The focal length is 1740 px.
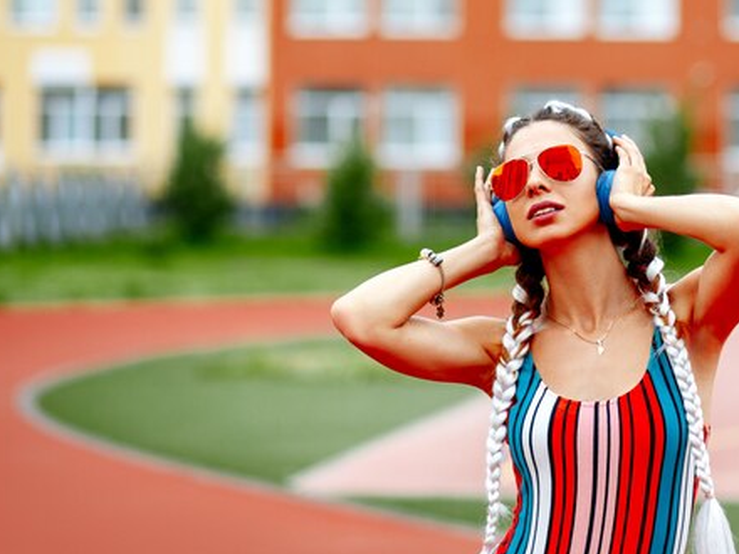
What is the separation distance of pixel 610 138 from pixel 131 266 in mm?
28656

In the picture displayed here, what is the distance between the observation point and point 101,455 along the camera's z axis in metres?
11.4

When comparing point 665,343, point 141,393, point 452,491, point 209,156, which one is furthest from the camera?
point 209,156

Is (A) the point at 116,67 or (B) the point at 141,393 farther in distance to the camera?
(A) the point at 116,67

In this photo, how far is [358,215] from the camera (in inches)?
1333

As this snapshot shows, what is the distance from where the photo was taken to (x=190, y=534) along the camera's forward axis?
8.70 m

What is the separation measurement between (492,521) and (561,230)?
557 mm

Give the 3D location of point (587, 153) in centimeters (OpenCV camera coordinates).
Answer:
(40, -23, 318)

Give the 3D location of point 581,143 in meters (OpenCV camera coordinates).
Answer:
(0.39, -0.25, 3.19)

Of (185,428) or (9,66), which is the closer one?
(185,428)

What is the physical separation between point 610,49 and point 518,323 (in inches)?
1687

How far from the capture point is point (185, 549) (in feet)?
27.2

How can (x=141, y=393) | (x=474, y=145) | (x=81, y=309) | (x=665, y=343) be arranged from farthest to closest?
1. (x=474, y=145)
2. (x=81, y=309)
3. (x=141, y=393)
4. (x=665, y=343)

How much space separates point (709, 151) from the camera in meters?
45.1

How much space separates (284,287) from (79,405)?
1378cm

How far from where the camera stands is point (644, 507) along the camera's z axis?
3056 millimetres

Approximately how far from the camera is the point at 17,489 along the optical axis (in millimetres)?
10117

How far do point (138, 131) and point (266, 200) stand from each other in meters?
6.90

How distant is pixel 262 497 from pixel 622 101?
36589 mm

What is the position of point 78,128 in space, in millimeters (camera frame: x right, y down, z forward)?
(-8086, -4127, 48491)

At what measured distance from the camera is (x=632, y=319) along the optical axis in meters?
3.20

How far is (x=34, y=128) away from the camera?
48686 mm

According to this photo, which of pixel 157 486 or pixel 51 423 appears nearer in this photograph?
pixel 157 486
